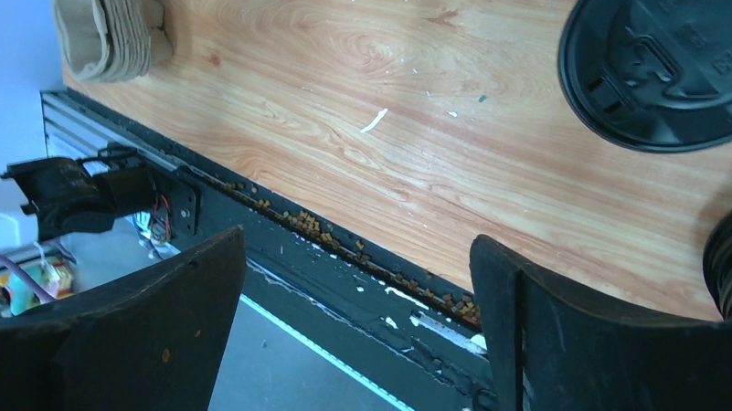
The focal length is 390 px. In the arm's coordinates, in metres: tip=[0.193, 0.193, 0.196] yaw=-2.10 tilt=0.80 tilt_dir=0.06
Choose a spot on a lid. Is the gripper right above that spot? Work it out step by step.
Lid: pixel (660, 59)
Where the gripper would land: (485, 164)
Gap right in the picture ≈ 0.094 m
Gap up in the picture ≈ 0.065 m
Picture right, in the arm's axes = (cos(yaw), sin(yaw)) = (cos(-2.10), sin(-2.10)) = (-0.505, -0.863)
Picture up, in the arm's axes = (-sin(yaw), cos(yaw)) = (0.863, -0.505)
Move = gap right · picture right + gap up · picture up = 0.094 · (-0.505, -0.863) + 0.065 · (0.863, -0.505) = (0.009, -0.114) m
Goal = tip + move = (0.193, 0.193) + (0.009, -0.114) = (0.202, 0.079) m
Length of the move = √(0.009² + (-0.114)²) = 0.114 m
Lined up (within 0.02 m)? 0.114 ≥ 0.02, so no
